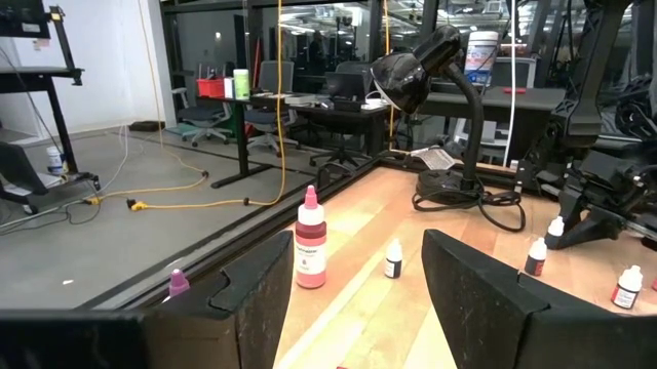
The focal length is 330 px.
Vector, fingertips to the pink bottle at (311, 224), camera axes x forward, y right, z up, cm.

[24.5, -3.1, -2.0]

